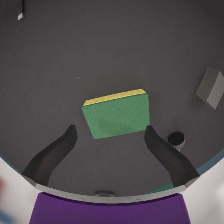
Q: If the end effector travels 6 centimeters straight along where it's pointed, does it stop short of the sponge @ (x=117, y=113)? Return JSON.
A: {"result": false}
